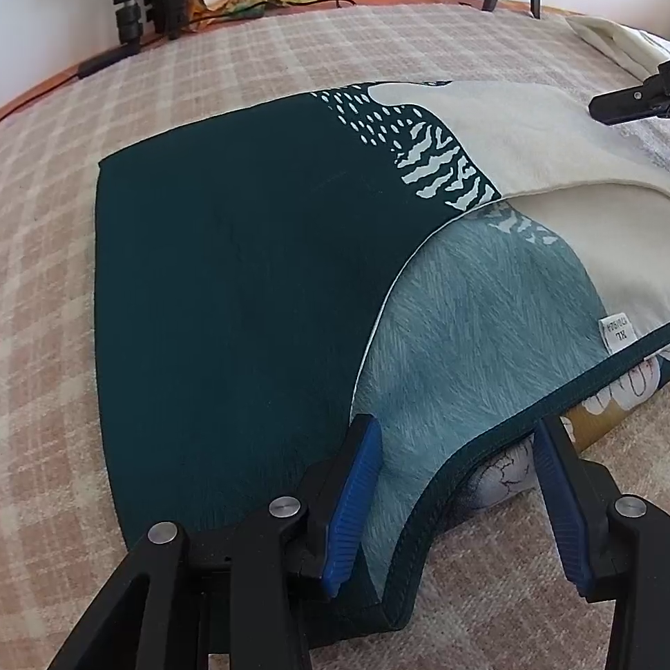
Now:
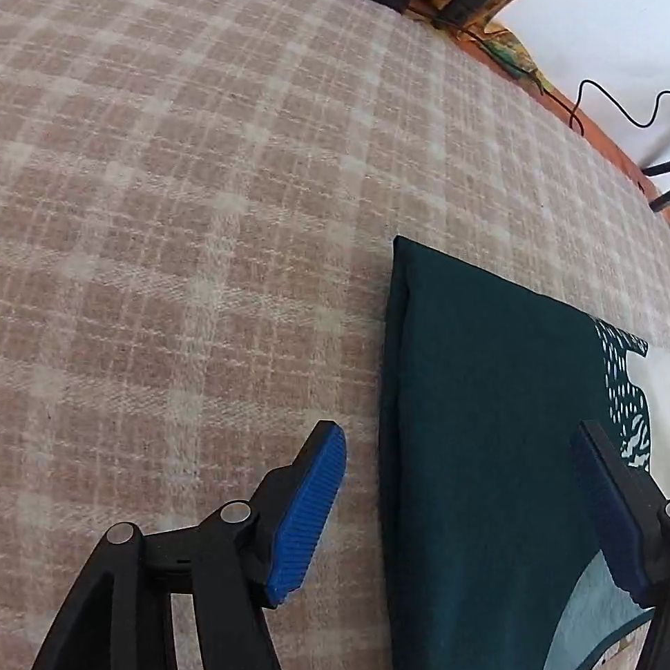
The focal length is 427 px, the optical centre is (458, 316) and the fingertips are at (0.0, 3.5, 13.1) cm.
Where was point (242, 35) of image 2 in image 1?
[23, 156]
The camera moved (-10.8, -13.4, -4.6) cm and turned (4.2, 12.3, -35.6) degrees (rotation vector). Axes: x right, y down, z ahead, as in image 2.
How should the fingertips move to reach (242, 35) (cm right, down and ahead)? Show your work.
Match in image 1: (23, 156)
Lens distortion: too large to triangulate
Depth by eye ≈ 16.7 cm
Right of the camera ≈ -11.4 cm
Down from the camera ≈ -14.8 cm
Offset = (right, down, depth) − fingertips = (-11.4, -14.8, 16.7) − (0.0, 3.5, 13.1) = (-11.4, -18.3, 3.6) cm
Between the fingers? no
